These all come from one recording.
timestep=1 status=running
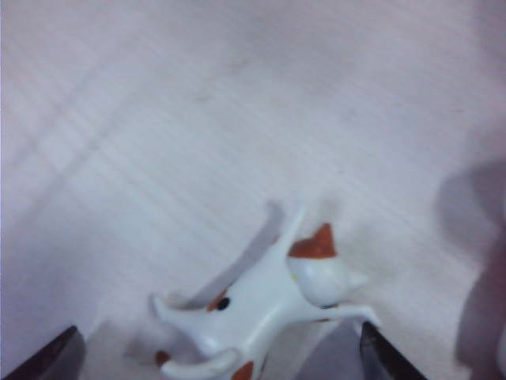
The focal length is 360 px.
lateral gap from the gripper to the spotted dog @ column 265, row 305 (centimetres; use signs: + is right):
+1.1
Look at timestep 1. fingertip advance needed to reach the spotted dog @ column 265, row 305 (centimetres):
0.5
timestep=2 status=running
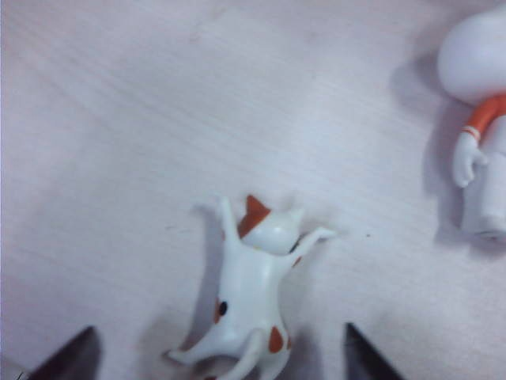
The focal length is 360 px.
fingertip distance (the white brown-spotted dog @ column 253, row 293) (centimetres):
1.5
